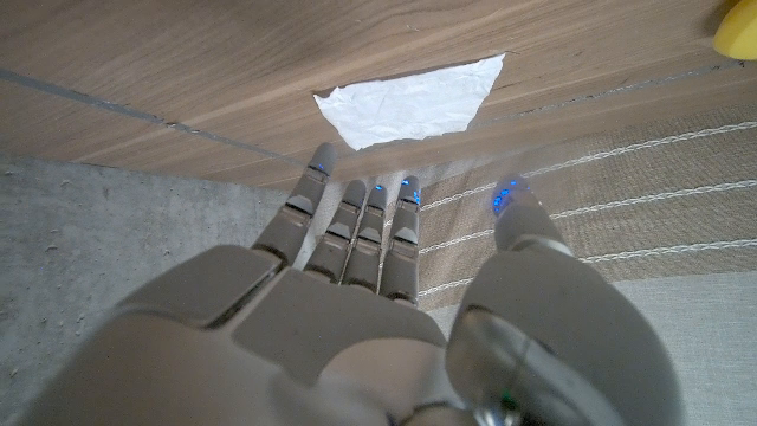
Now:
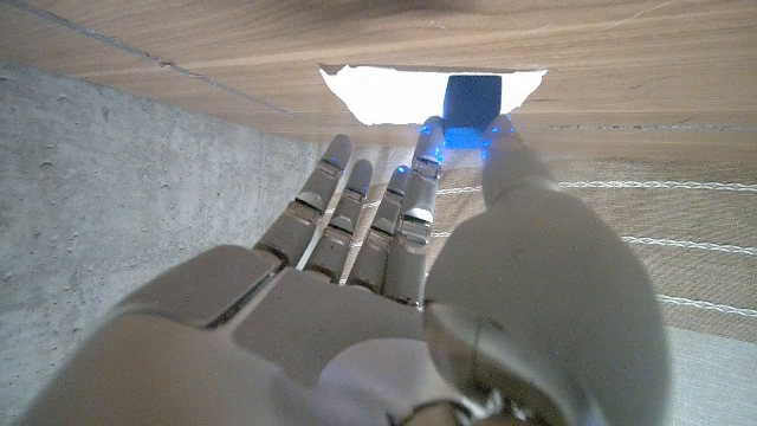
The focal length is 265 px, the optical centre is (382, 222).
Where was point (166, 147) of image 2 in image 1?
[165, 215]
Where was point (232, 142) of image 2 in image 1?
[226, 201]
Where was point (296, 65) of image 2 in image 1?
[291, 98]
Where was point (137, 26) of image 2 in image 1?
[152, 87]
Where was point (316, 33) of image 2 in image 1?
[311, 59]
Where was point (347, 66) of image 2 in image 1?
[337, 88]
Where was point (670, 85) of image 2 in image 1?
[605, 46]
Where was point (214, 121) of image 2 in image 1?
[208, 184]
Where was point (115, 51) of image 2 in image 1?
[124, 120]
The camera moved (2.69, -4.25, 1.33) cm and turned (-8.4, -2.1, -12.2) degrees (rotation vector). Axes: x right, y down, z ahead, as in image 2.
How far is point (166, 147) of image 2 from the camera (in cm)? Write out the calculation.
Match in image 1: (165, 215)
Lens distortion: small
Without the rotation = (165, 215) rotated by (8.4, 2.1, 12.2) degrees = (186, 132)
Disparity in x = 186 - 166 = 20 px
Pixels from centre = 186 - 382 = -196 px
Depth = (focal length · move right - pixels from centre · move ahead) / disparity = (265 · 2.69 - (-196) · 1.33) / 20 = (712.85 - (-260.68)) / 20 = 973.53 / 20 = 48.7 cm
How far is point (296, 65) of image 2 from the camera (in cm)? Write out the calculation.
Match in image 1: (291, 98)
Lens distortion: small, but non-square pixels can throw off triangulation
Depth ≈ 25.2 cm
